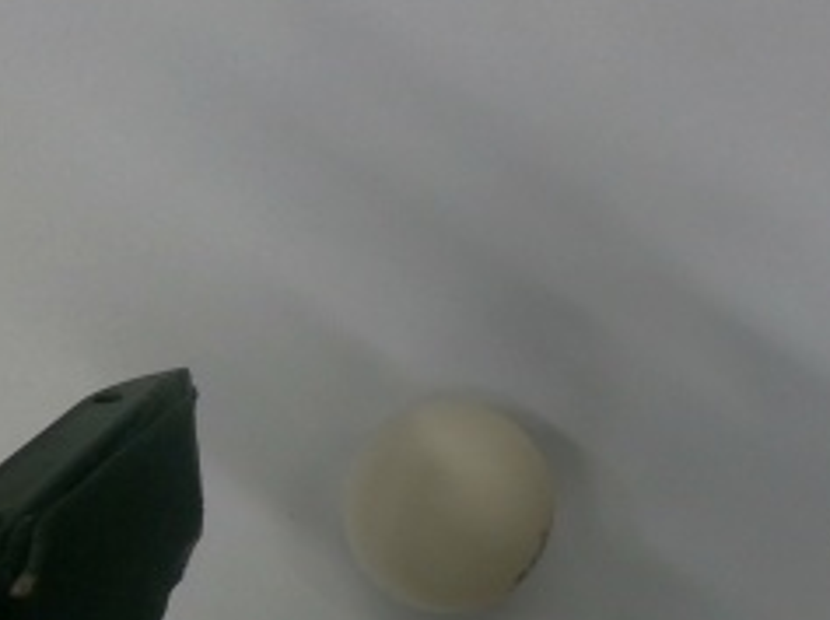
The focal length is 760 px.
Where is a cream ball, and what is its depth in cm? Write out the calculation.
Location: (450, 506)
Edge pixels: (392, 594), (510, 417)
Apparent span = sqrt((510 - 392)^2 + (594 - 417)^2) = 213 px
Real span: about 3.9 cm
Depth = focal length * real span / apparent span = 760 * 3.9 / 213 = 13.9 cm
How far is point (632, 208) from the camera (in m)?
0.18
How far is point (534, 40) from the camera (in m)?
0.19
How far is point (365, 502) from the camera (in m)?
0.14
